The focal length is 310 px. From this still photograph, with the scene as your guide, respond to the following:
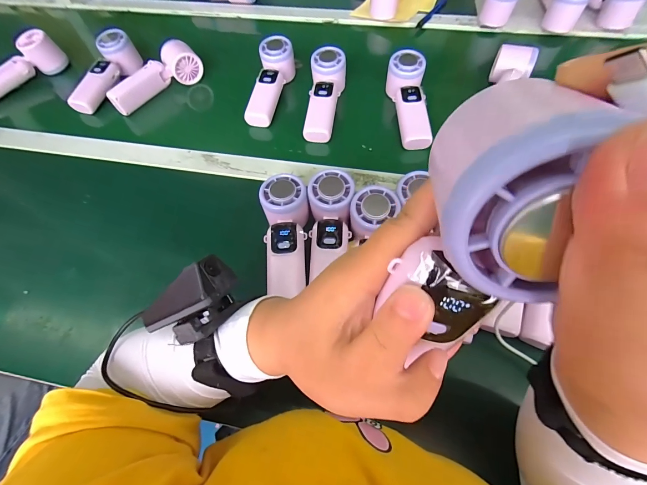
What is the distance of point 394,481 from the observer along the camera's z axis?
20.1 centimetres

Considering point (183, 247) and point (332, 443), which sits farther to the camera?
point (183, 247)

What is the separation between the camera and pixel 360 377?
0.123 metres

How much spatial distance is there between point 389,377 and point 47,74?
32.16 inches

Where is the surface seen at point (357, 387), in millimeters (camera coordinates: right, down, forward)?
(14, 58, 124)

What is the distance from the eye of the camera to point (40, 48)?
1.858 ft

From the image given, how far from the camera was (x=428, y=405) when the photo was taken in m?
0.121

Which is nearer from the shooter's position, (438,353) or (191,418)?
(438,353)

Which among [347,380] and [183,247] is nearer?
[347,380]

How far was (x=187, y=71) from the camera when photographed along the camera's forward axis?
0.550 metres

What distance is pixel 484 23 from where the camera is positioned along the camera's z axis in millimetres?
611

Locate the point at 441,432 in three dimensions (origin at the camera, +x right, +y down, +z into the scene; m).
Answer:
(0.115, 0.184, 0.300)

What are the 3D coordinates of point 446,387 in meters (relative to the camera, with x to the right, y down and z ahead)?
(0.124, 0.145, 0.309)

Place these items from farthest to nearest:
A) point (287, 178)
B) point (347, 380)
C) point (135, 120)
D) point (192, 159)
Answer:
point (135, 120) > point (192, 159) > point (287, 178) > point (347, 380)

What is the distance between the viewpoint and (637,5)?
550 millimetres

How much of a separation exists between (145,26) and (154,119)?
0.499 meters

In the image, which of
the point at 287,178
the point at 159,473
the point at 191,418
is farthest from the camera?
the point at 287,178

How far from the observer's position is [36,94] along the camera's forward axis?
0.604 metres

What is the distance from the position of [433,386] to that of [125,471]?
17.2 centimetres

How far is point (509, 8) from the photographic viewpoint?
1.902ft

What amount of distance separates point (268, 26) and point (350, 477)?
0.818m

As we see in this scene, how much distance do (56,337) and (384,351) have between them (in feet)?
1.324

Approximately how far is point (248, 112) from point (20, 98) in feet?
1.566
